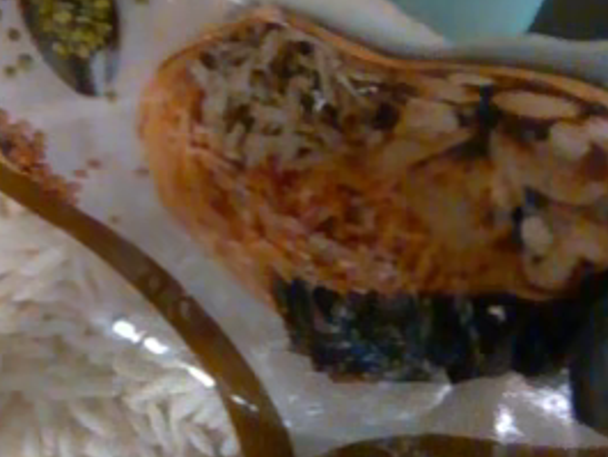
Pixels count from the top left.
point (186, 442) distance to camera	70 mm
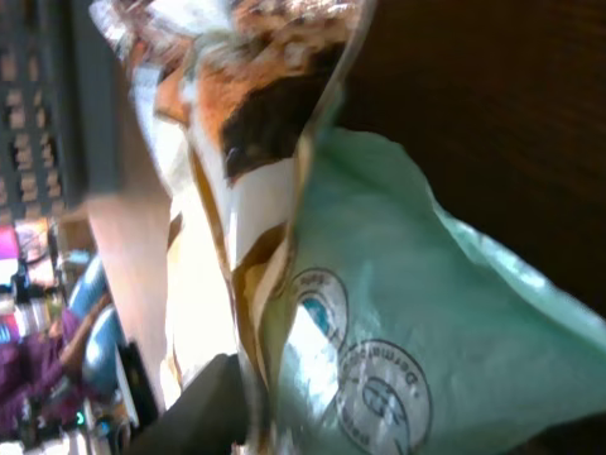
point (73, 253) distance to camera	1993 mm
